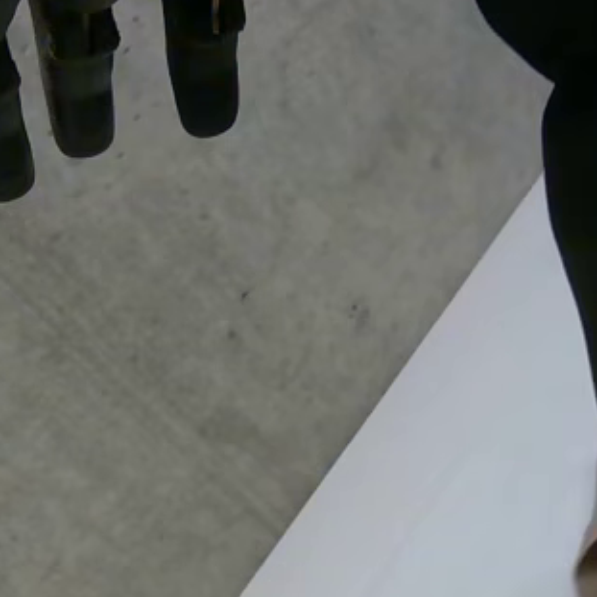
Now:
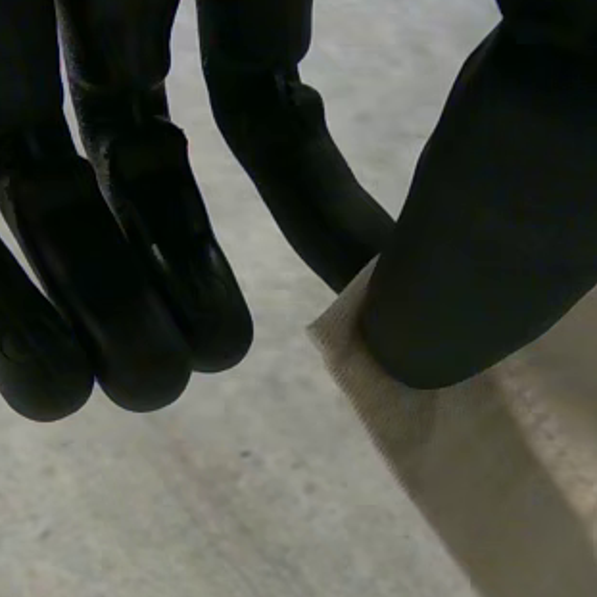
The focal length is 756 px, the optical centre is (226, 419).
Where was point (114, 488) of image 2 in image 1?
out of view
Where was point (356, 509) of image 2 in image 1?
[136, 184]
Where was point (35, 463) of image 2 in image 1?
out of view
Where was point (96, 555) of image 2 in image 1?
out of view
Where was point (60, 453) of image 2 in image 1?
out of view
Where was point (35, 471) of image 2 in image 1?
out of view
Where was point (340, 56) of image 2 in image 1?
out of view
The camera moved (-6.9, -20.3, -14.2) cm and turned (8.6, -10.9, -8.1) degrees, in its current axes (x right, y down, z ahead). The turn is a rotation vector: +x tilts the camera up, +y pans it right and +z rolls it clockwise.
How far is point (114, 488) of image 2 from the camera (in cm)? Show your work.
In image 1: out of view, so can't triangulate
Depth by eye ≈ 75.6 cm
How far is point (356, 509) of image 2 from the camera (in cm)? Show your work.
In image 1: (136, 184)
Lens distortion: small
Corrected for the turn = (136, 184) rotated by (-8.6, 10.9, 8.1) degrees = (306, 304)
Disparity in y = 304 - 509 = -205 px
Pixels from centre = 304 - 419 = -115 px
Depth = (focal length × move down - pixels from centre × move ahead) / disparity = (756 × (-20.3) - (-115) × (-14.2)) / (-205) = (-15346.8 - 1633) / (-205) = -16979.8 / (-205) = 82.8 cm
